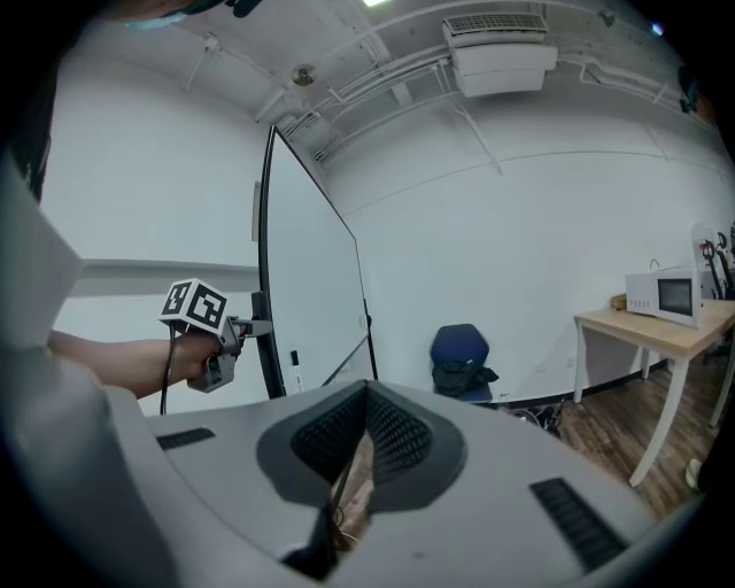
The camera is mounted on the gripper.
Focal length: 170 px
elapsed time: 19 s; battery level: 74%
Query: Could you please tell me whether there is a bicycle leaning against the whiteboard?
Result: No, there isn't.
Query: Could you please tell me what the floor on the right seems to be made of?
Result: Wood or wood-look planks
Query: Is point <472, 314> nearer to the camera than the whiteboard at <309, 276>, or the other way round?
Result: The whiteboard at <309, 276>
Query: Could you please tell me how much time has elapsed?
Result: The elapsed time is 19 seconds.
Query: Tell me the distance between the camera and point <503, 185>.
Result: 115cm
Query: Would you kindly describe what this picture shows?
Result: A wide-angle view over a gripper shows a white-walled room with a whiteboard, a blue chair with dark fabric on it, a microwave on a table, and an arm holding a device with a black-and-white marker cube.
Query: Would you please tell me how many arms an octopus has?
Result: An octopus has eight arms.
